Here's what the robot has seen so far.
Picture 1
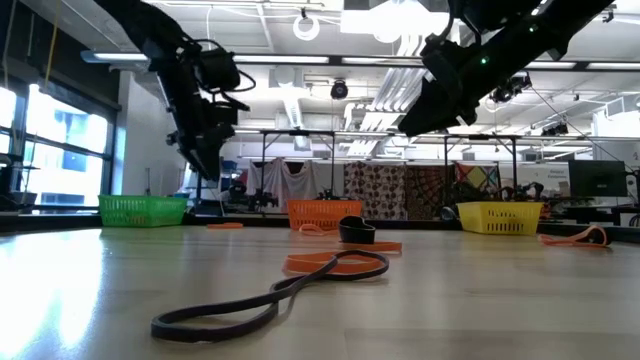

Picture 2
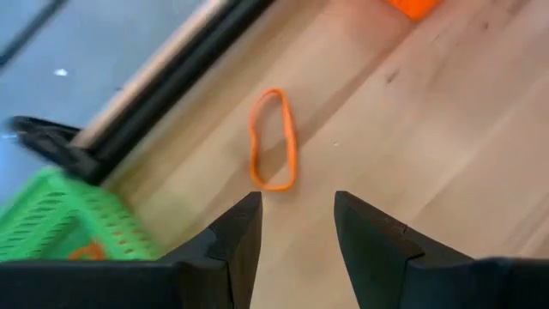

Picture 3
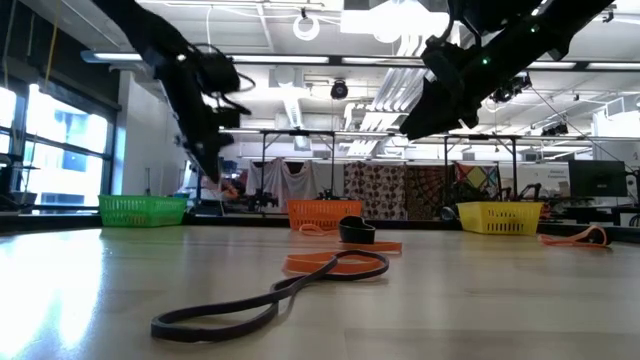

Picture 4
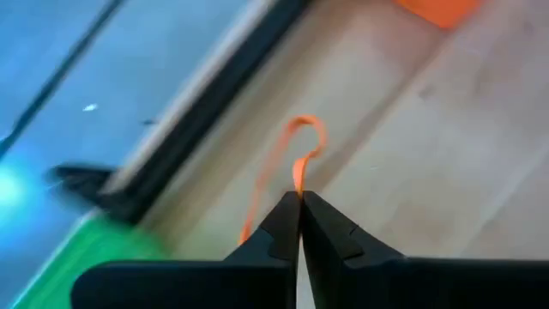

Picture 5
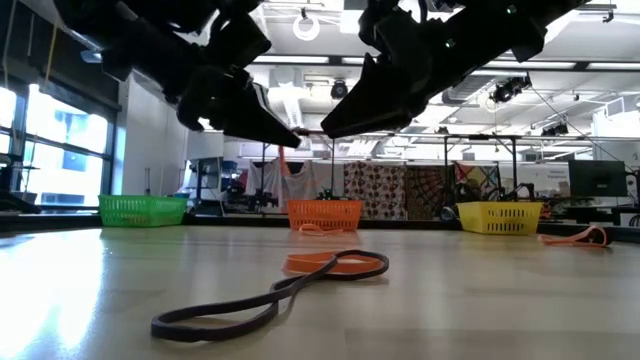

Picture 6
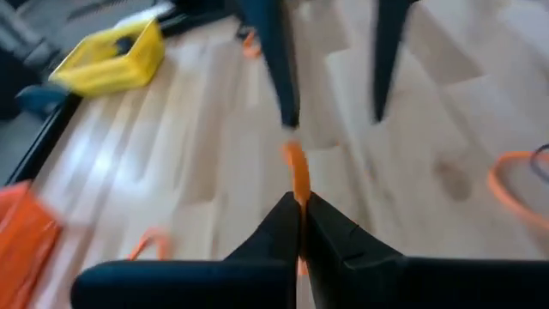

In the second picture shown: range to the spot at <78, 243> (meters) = 0.211
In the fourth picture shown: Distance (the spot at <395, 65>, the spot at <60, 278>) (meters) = 0.261
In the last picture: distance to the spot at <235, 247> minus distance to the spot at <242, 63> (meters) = -0.163
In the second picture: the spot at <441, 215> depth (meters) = 0.182
